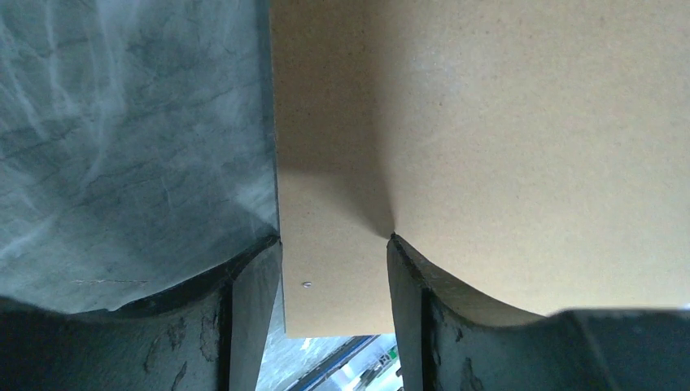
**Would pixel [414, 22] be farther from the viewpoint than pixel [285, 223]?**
No.

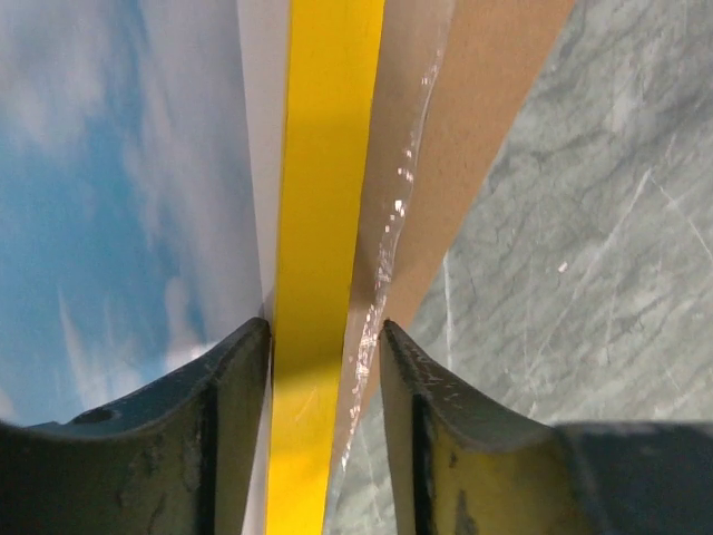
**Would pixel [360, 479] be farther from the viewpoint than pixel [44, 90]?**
Yes.

